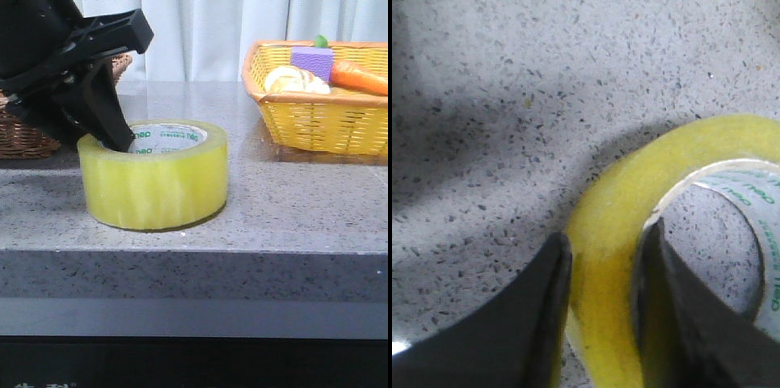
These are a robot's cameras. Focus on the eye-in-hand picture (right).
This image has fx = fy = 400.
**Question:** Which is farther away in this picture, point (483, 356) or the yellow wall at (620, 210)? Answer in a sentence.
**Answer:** The yellow wall at (620, 210) lies farther out.

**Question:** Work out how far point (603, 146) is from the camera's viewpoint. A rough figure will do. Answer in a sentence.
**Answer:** Its depth is about 6 inches.

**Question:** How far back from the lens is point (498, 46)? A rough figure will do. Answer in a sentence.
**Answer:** The depth is 6 inches.

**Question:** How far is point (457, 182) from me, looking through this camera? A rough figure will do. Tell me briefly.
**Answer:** Looks like 6 inches.

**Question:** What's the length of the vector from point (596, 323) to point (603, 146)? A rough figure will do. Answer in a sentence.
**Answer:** My estimate is 3 inches.

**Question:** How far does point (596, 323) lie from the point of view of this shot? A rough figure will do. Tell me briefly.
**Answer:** Somewhere near 4 inches.

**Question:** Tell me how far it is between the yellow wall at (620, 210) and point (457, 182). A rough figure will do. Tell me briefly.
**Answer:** About 3 inches, straight-line.

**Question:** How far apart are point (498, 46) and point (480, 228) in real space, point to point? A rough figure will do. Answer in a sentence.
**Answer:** It's about 3 inches.

